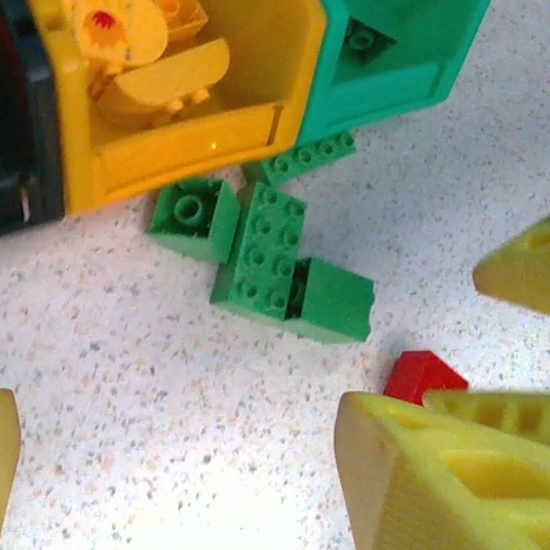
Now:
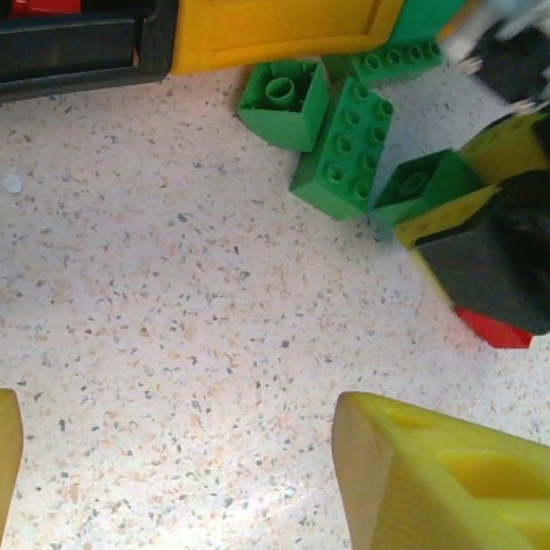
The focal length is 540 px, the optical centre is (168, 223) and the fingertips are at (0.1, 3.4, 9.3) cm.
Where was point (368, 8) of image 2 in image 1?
[268, 122]
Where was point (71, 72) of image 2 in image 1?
out of view
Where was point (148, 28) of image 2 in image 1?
[32, 188]
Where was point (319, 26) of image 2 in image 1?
[218, 147]
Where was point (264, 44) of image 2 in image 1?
[161, 175]
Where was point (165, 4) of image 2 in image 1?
[45, 166]
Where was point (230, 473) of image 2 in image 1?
out of view
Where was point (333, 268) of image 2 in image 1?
[255, 373]
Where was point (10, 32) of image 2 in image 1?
out of view
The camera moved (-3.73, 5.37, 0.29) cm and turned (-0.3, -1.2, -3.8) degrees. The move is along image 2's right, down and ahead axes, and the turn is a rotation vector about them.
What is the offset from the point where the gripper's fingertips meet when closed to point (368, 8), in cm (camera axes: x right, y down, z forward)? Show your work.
Match in image 1: (268, 122)
Lens distortion: small
Corrected for the turn = (268, 122) rotated by (0.3, 1.2, 3.8) degrees = (286, 126)
Shift in y = 126 − 8 = 118 px
Pixels from centre = 126 − 223 = -97 px
Depth = (focal length × move down − pixels from centre × move ahead) ÷ shift = (540 × 5.37 − (-97) × 0.29) ÷ 118 = (2899.8 − (-28.13)) ÷ 118 = 2927.93 ÷ 118 = 24.8 cm
Right of the camera = (x − centre x) × depth ÷ focal length = (368 − 168) × 24.8 ÷ 540 = 9.2 cm
Down from the camera = (y − centre y) × depth ÷ focal length = (8 − 223) × 24.8 ÷ 540 = -9.9 cm
From the fingertips = (right, down, depth) − fingertips = (9.2, -9.9, 24.8) − (0.1, 3.4, 9.3) = (9.1, -13.3, 15.5) cm
Between the fingers? no
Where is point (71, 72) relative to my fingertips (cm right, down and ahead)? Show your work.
Match in image 1: out of view, so can't triangulate
Estimated depth ≈ 19.5 cm
Right of the camera = (x − centre x) × depth ÷ focal length = (71 − 168) × 19.5 ÷ 540 = -3.5 cm
Down from the camera = (y − centre y) × depth ÷ focal length = (72 − 223) × 19.5 ÷ 540 = -5.5 cm
From the fingertips = (right, down, depth) − fingertips = (-3.5, -5.5, 19.5) − (0.1, 3.4, 9.3) = (-3.6, -8.9, 10.2) cm
Between the fingers? no
